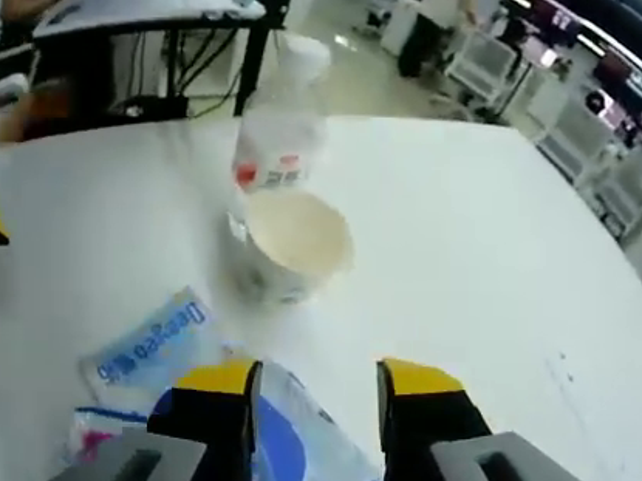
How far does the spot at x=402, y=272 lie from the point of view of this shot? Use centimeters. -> 32.9
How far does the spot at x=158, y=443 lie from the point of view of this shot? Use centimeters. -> 5.7
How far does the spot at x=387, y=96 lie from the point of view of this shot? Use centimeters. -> 255.7
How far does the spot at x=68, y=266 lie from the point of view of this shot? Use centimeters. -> 21.3
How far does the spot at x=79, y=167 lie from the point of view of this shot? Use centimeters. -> 27.3
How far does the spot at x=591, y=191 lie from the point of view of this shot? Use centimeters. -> 204.0
